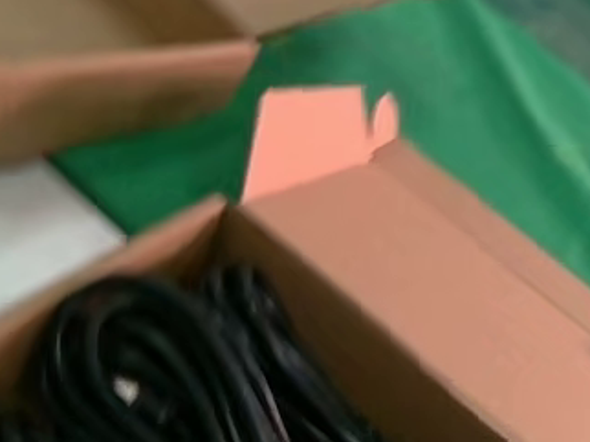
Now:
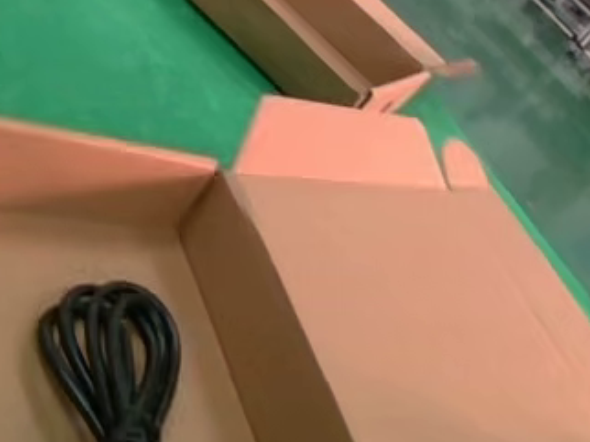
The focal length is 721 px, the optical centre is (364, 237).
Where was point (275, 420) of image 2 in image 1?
out of view
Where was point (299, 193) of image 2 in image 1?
out of view
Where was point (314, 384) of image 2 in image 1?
out of view
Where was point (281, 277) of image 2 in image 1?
out of view
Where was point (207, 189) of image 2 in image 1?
out of view
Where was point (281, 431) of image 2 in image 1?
out of view
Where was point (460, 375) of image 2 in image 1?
out of view
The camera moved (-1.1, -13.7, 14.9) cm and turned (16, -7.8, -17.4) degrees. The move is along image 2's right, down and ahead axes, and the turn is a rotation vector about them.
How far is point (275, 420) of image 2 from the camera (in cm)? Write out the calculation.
Match in image 1: out of view, so can't triangulate
Estimated depth: about 33.6 cm
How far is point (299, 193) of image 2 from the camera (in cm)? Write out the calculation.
Match in image 1: out of view, so can't triangulate
Estimated depth: about 40.7 cm
